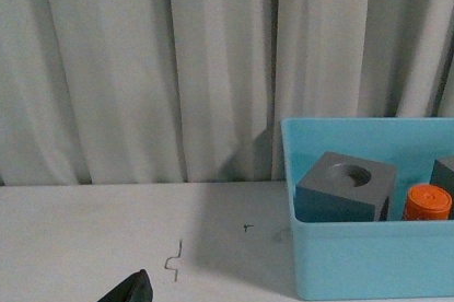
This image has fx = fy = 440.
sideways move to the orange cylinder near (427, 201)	Right 0.143 metres.
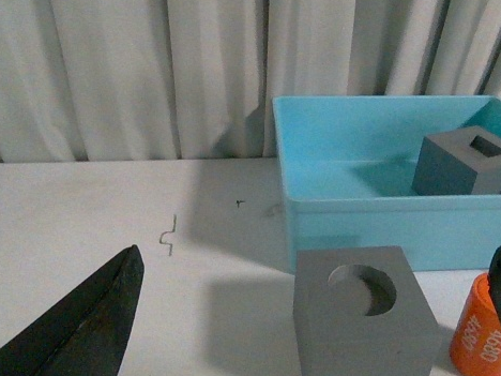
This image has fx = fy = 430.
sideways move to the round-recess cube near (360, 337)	Right 0.052 metres.
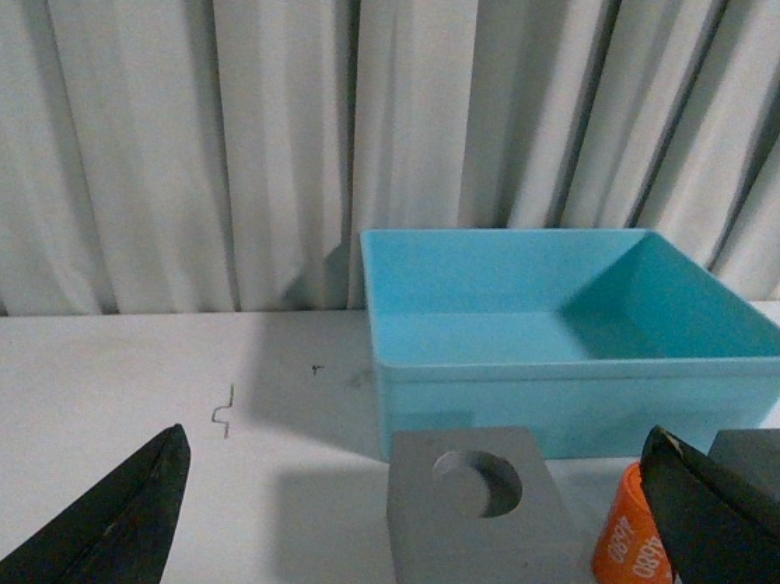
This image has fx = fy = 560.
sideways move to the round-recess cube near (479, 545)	Right 0.055 metres.
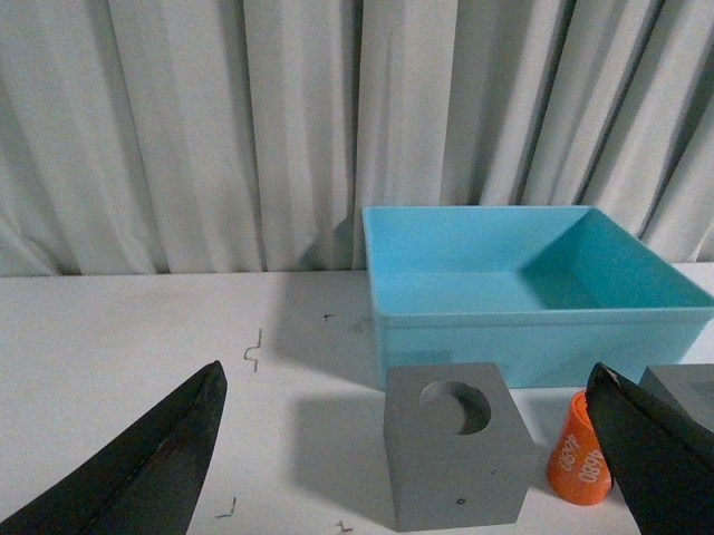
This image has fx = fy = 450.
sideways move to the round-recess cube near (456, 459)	Right 0.054 metres.
